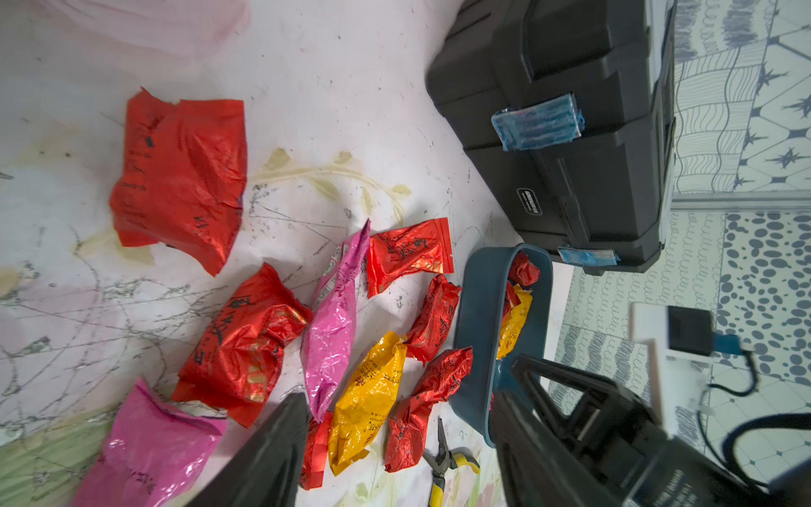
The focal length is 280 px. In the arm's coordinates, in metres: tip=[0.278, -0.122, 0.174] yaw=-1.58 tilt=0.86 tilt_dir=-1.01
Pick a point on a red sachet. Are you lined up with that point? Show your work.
Red sachet: at (180, 176)
Where the gripper would land if it went straight down: (268, 325)
Gap right in the picture ≈ -0.042 m
Gap up in the picture ≈ 0.083 m
Picture right, in the arm's axes = (cos(yaw), sin(yaw)) = (cos(-1.58), sin(-1.58)) = (-0.009, -1.000)
Picture up, in the arm's axes = (-sin(yaw), cos(yaw)) = (1.000, -0.009)
Move = gap right × picture right + gap up × picture up = -0.042 × (-0.009, -1.000) + 0.083 × (1.000, -0.009) = (0.083, 0.041) m
Goal = tip + move = (0.278, -0.122) + (0.083, 0.041) = (0.361, -0.081) m
Length of the move = √(0.083² + 0.041²) = 0.093 m
Lined up (within 0.02 m)? 0.093 ≥ 0.02, so no
